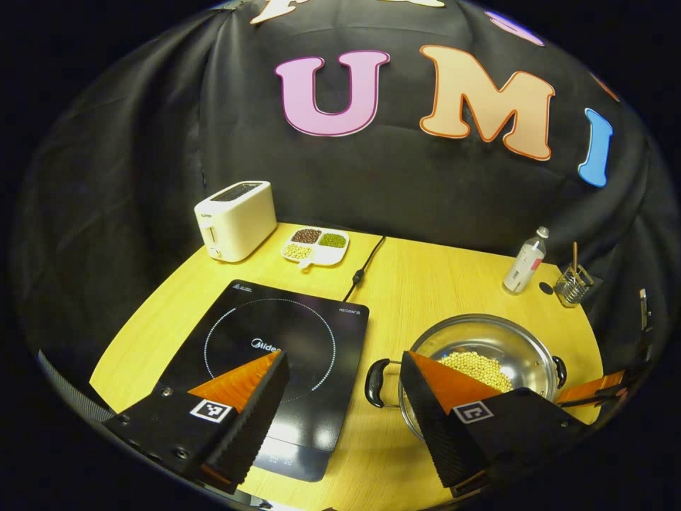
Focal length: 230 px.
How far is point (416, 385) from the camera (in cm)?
11.0
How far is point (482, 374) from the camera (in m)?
0.264
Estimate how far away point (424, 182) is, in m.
0.501
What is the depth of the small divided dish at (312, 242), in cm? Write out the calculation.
Physical size ≈ 15.9 cm
Edges: (286, 241), (345, 250)
Apparent size = √((345 - 286)² + (250 - 241)²) = 60 px
Depth = focal length × physical size / apparent size = 230 × 15.9 / 60 = 61.0 cm
